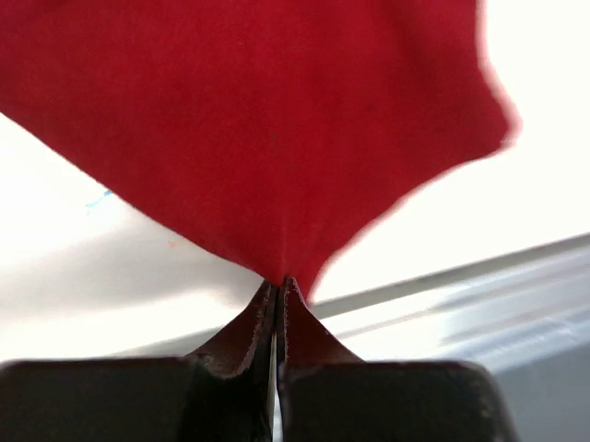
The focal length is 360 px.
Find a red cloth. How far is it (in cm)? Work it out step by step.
Pixel: (261, 124)
Edge pixels: (50, 146), (498, 146)
Size in pixels = 498 - 50 = 448 px
Real size: about 20.3 cm
Depth = focal length * real size / size in pixels = 360 * 20.3 / 448 = 16.3 cm
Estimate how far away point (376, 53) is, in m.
0.149
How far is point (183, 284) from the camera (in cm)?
17.6
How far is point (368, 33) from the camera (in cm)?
14.4
